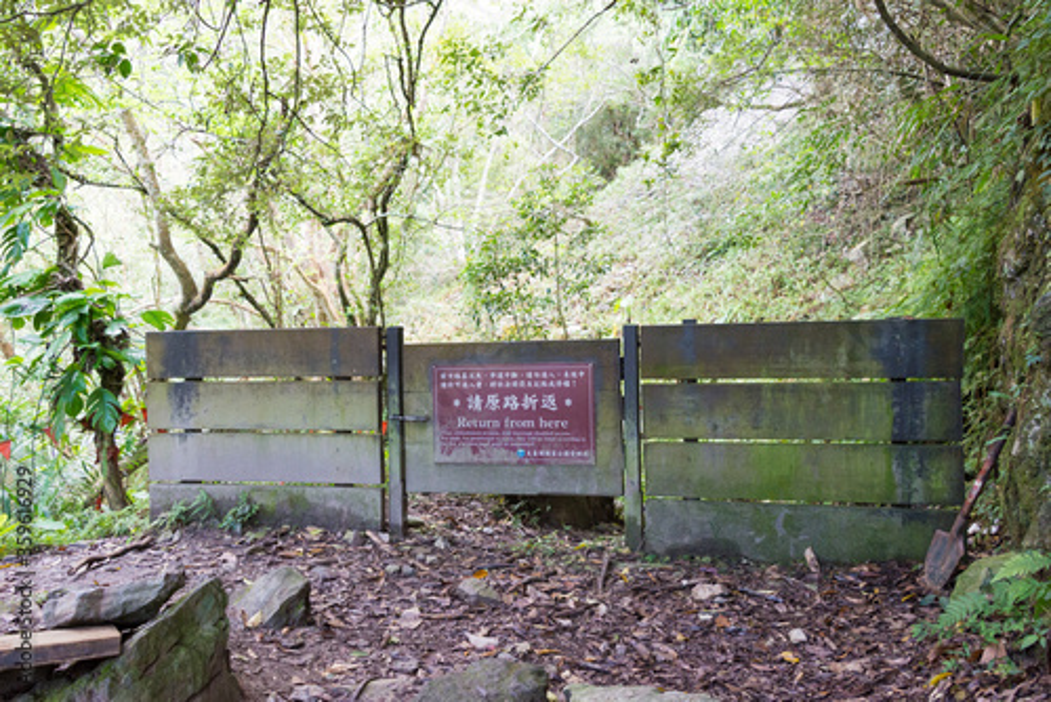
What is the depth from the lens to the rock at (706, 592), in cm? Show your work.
Edge pixels: (690, 592), (726, 592)
Real span across the view ≈ 21.1 cm
Span in pixels = 726 − 690 = 36 px
Focal length ≈ 700 px
Distance = focal length × real span ÷ span in pixels = 700 × 21.1 ÷ 36 = 410.3 cm
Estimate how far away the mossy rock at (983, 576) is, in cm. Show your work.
Edge pixels: (953, 598), (1003, 552)
Real span across the view ≈ 33.9 cm
Span in pixels = √((1003 − 953)² + (598 − 552)²) = 68 px
Distance = focal length × real span ÷ span in pixels = 700 × 33.9 ÷ 68 = 349.0 cm
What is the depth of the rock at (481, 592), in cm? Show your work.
Edge pixels: (456, 590), (500, 594)
Real span across the view ≈ 26.5 cm
Span in pixels = √((500 − 456)² + (594 − 590)²) = 44 px
Distance = focal length × real span ÷ span in pixels = 700 × 26.5 ÷ 44 = 421.6 cm
